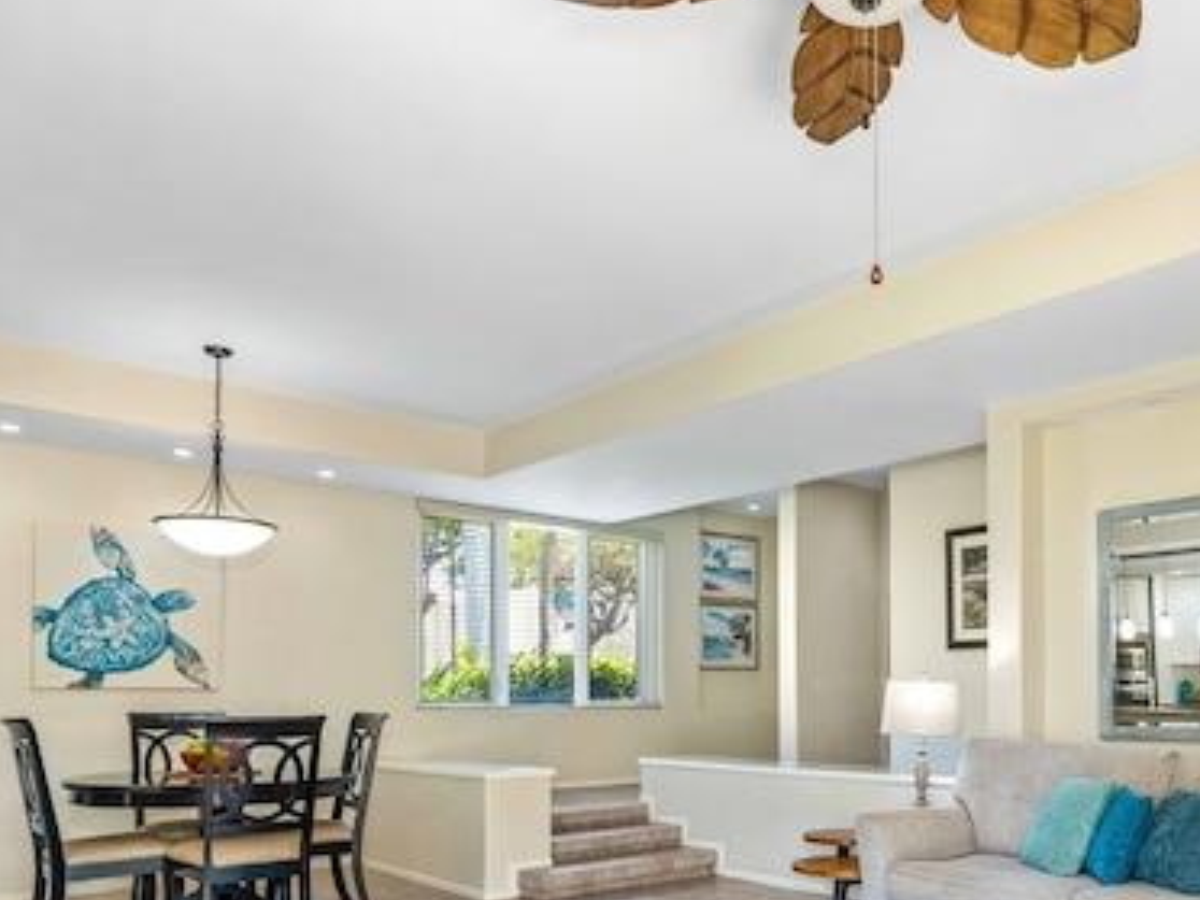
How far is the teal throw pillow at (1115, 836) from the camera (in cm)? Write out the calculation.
Opposite edges: (1136, 791), (1103, 884)
True span: about 34.3 cm
Span in the image = sqrt((1136 - 1103)^2 + (884 - 791)^2) = 99 px
Focal length: about 1100 px
Depth = focal length * true span / span in the image = 1100 * 34.3 / 99 = 381.1 cm
